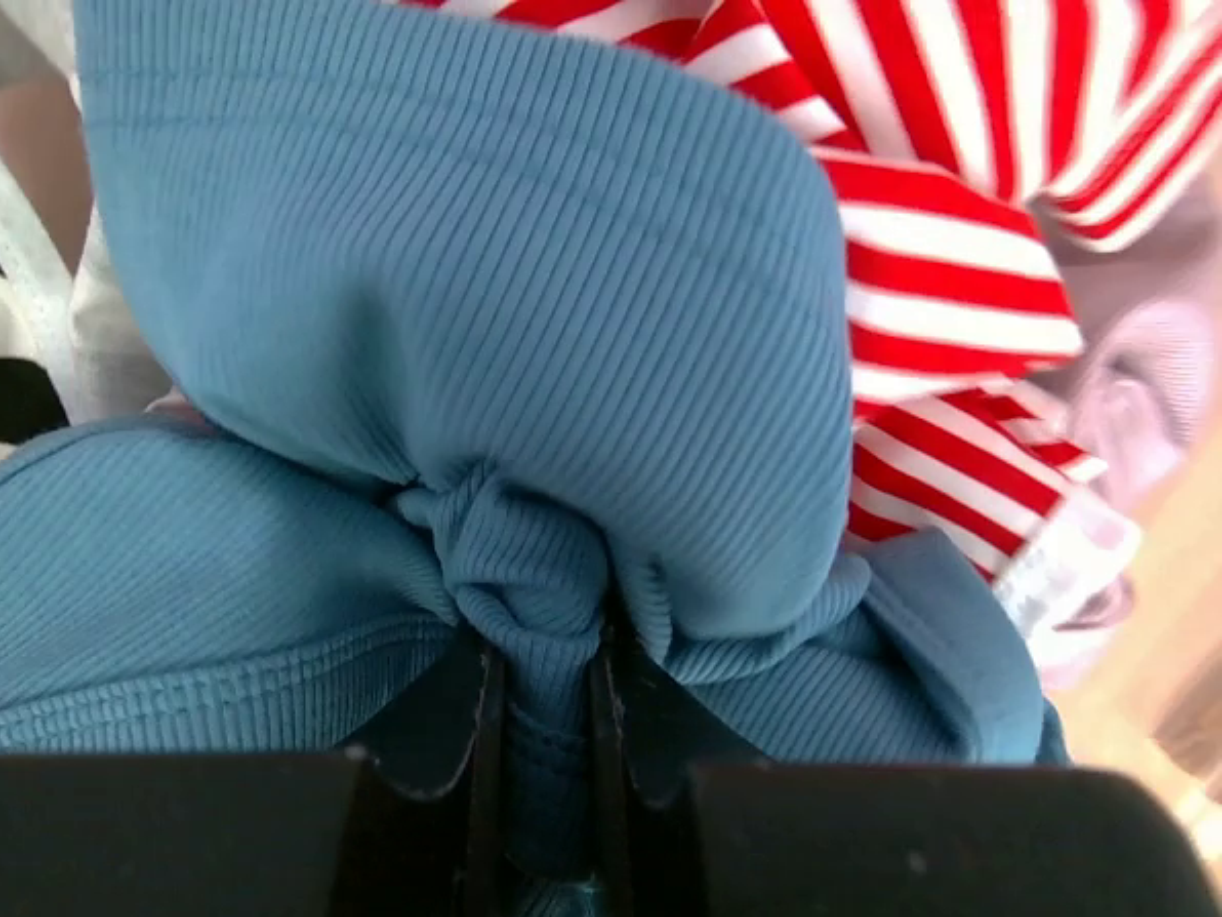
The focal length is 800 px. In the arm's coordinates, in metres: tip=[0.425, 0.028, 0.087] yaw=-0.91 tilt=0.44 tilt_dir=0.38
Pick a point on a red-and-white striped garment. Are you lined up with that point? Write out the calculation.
Red-and-white striped garment: pixel (976, 206)
Where the gripper would land: (558, 603)
Error right in the picture: about 0.059 m
Error up in the picture: about 0.071 m
Picture right, in the arm's axes = (cos(yaw), sin(yaw)) = (cos(-0.91), sin(-0.91)) = (0.614, -0.790)
Picture up, in the arm's axes = (-sin(yaw), cos(yaw)) = (0.790, 0.614)
Move = error right * picture right + error up * picture up = 0.059 * (0.614, -0.790) + 0.071 * (0.790, 0.614) = (0.092, -0.003) m
Target = tip + move = (0.425, 0.028) + (0.092, -0.003) = (0.517, 0.025) m
Distance to move = sqrt(0.092^2 + (-0.003)^2) = 0.092 m
Lined up (within 0.02 m)? 0.092 >= 0.02, so no
